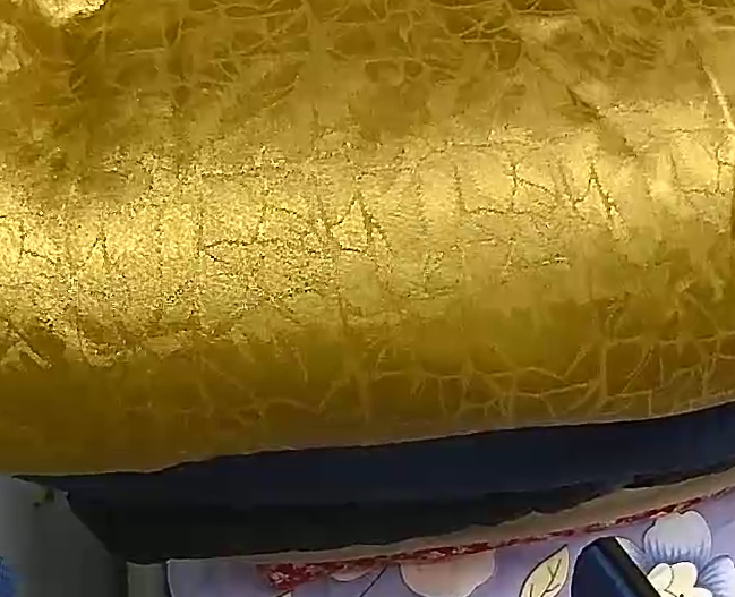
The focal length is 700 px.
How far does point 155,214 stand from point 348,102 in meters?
0.077

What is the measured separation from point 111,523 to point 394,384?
0.262 meters

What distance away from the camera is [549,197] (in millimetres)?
229

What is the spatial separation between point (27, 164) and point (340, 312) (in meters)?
0.128

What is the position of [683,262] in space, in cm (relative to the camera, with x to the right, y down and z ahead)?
(11.4, -1.4, 23.3)

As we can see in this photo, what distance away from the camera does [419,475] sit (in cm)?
34.9

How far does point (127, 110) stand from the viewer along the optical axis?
241 millimetres

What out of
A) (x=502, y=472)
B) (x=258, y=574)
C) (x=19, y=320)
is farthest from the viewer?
(x=258, y=574)

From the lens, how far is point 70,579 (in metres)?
0.969

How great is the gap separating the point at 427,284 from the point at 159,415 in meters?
0.107

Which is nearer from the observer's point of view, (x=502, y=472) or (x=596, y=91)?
(x=596, y=91)

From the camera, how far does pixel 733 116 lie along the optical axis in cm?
23.7

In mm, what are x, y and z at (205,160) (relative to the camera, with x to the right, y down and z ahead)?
(-55, -48, 231)

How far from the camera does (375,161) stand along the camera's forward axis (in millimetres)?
229

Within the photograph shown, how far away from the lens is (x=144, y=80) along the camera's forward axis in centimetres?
24.6

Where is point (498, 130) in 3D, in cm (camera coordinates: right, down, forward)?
(4.6, -5.8, 23.3)

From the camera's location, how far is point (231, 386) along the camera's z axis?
23.6 cm

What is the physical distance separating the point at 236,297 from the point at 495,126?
0.347 ft

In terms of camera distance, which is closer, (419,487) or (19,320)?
(19,320)

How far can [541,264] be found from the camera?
22.9 centimetres

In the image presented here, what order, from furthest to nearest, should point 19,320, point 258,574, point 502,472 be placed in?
point 258,574, point 502,472, point 19,320

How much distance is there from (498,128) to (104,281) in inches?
5.69

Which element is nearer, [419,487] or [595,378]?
[595,378]
